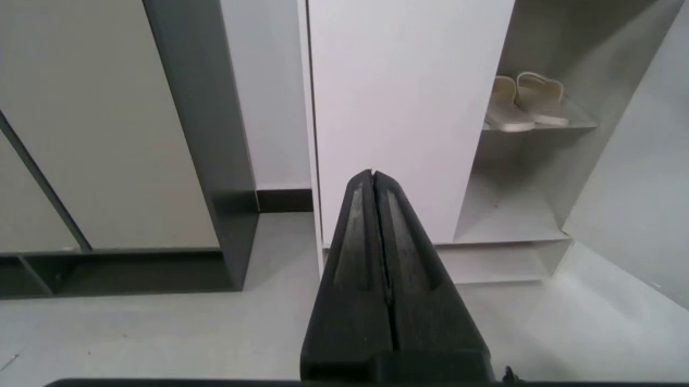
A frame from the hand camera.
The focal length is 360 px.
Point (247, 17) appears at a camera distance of 0.665 m.
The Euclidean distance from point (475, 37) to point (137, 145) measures 0.476 m.
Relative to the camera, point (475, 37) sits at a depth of 0.442 m.
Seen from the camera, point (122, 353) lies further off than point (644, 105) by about 0.147 m.
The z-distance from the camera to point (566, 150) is 0.675 m.
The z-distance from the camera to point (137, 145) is 0.517 m.
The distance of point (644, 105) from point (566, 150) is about 0.176 m.
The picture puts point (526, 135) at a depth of 0.811 m.
